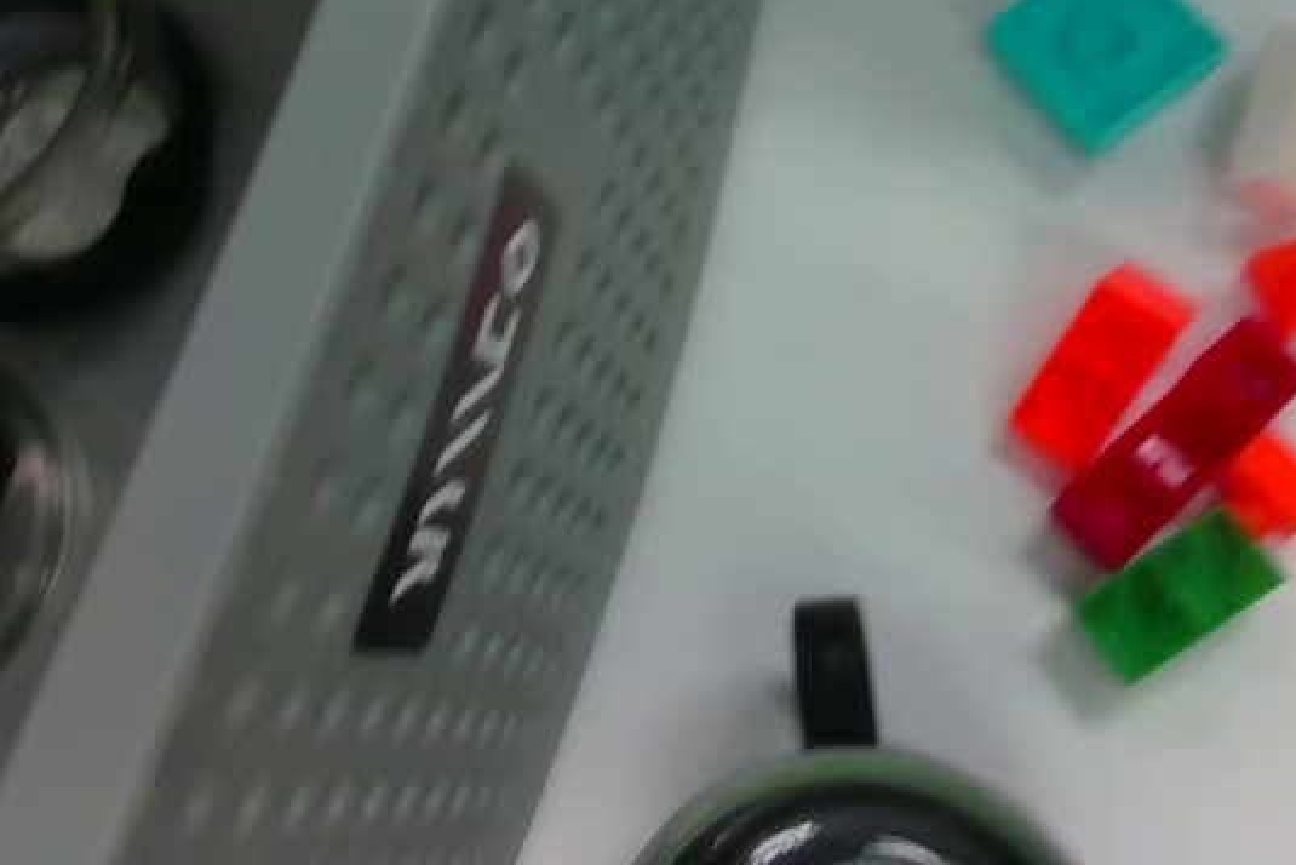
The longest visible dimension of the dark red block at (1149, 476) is 0.050 metres.
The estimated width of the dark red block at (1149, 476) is 0.014 metres.
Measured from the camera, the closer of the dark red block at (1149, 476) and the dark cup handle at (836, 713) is the dark cup handle.
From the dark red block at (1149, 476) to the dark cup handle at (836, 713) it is 0.073 metres.
